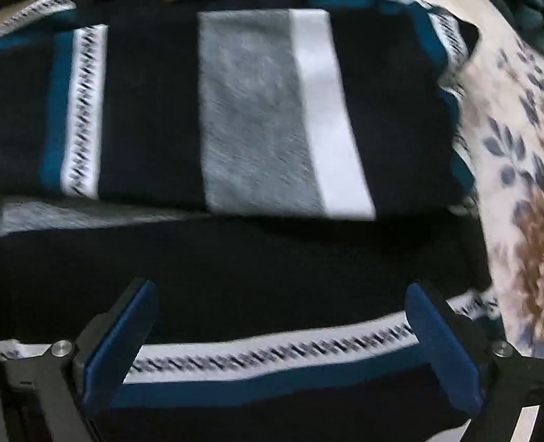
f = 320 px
how far away is pixel (422, 321) from the camera in this shot approximately 0.095 meters
From the camera, how far is pixel (93, 329)? approximately 0.077 meters
Distance of pixel (444, 375) from the lens? approximately 0.074 meters
Please report the distance between the lens and pixel (441, 310). approximately 0.086 meters
what's the real distance pixel (441, 310) to pixel (422, 321) approximately 0.012 meters
does pixel (91, 355) exceed 0.1 meters in distance from the camera
Answer yes or no. no
